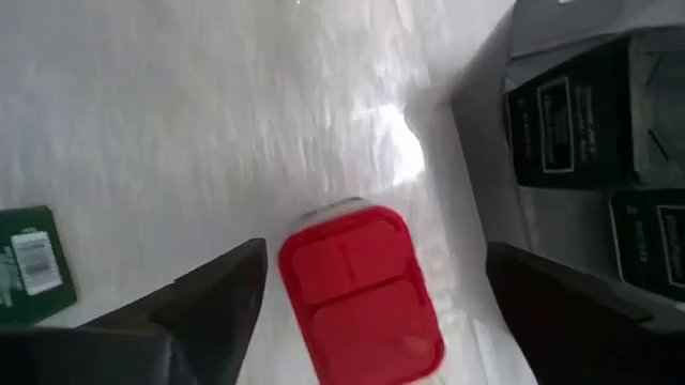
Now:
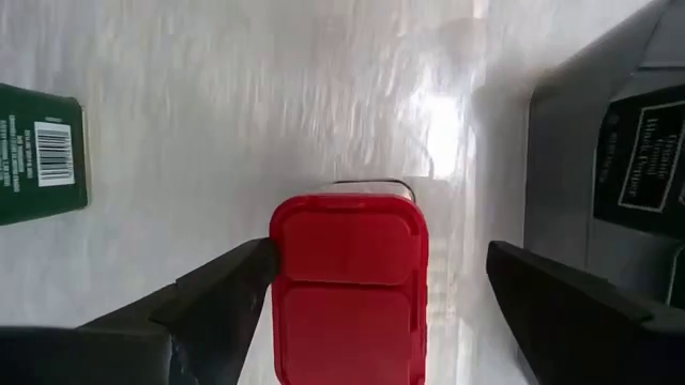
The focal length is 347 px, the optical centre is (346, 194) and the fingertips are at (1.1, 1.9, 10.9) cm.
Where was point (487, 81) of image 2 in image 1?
[411, 96]
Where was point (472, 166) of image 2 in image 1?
[419, 168]
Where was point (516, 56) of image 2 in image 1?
[429, 69]
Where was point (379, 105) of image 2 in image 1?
[323, 139]
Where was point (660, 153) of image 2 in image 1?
[560, 123]
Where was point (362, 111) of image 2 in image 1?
[309, 148]
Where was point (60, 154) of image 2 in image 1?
[42, 260]
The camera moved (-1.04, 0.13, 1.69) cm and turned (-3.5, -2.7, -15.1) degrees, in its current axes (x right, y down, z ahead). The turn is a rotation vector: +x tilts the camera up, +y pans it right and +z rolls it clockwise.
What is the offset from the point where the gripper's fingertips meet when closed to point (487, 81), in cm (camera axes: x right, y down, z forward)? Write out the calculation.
Match in image 1: (411, 96)
Lens distortion: small
Corrected for the turn = (411, 96) rotated by (3.5, 2.7, 15.1) degrees = (456, 95)
Parallax in x = 456 - 487 = -31 px
Pixels from centre = 456 - 346 = 110 px
Depth = (focal length * move right - pixels from centre * move ahead) / parallax = (347 * (-1.04) - 110 * 1.69) / (-31) = (-360.88 - 185.9) / (-31) = -546.78 / (-31) = 17.6 cm
Right of the camera = (x - centre x) * depth / focal length = (487 - 346) * 17.6 / 347 = 7.2 cm
Down from the camera = (y - centre y) * depth / focal length = (81 - 194) * 17.6 / 347 = -5.7 cm
From the fingertips = (right, down, depth) - fingertips = (7.2, -5.7, 17.6) - (1.1, 1.9, 10.9) = (6.1, -7.6, 6.7) cm
Would closing now pinch that exact spot? no
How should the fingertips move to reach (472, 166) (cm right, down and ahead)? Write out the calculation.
Match in image 1: (419, 168)
Lens distortion: small
Corrected for the turn = (419, 168) rotated by (3.5, 2.7, 15.1) degrees = (444, 169)
Parallax in x = 444 - 472 = -28 px
Pixels from centre = 444 - 346 = 98 px
Depth = (focal length * move right - pixels from centre * move ahead) / parallax = (347 * (-1.04) - 98 * 1.69) / (-28) = (-360.88 - 165.62) / (-28) = -526.5 / (-28) = 18.8 cm
Right of the camera = (x - centre x) * depth / focal length = (472 - 346) * 18.8 / 347 = 6.8 cm
Down from the camera = (y - centre y) * depth / focal length = (166 - 194) * 18.8 / 347 = -1.5 cm
From the fingertips = (right, down, depth) - fingertips = (6.8, -1.5, 18.8) - (1.1, 1.9, 10.9) = (5.7, -3.4, 7.9) cm
Would closing now pinch that exact spot? no
